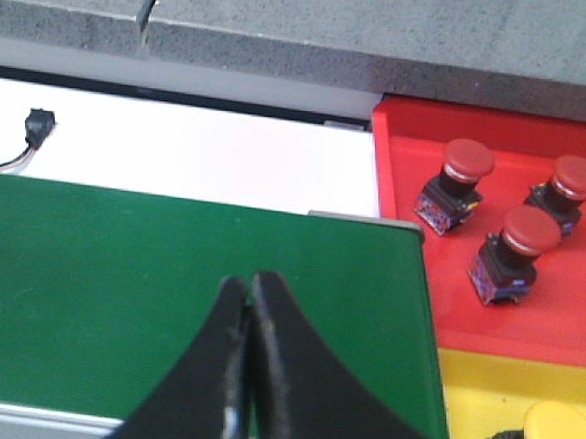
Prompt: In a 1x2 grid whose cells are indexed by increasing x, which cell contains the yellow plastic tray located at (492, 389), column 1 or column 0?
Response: column 1

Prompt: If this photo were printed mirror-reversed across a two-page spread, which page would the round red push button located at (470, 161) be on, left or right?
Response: left

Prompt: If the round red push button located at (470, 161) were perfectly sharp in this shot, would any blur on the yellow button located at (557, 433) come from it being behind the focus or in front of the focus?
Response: in front of the focus

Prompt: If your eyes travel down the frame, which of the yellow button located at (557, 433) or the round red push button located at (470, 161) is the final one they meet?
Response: the yellow button

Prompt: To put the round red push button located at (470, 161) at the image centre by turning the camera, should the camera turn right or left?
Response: right

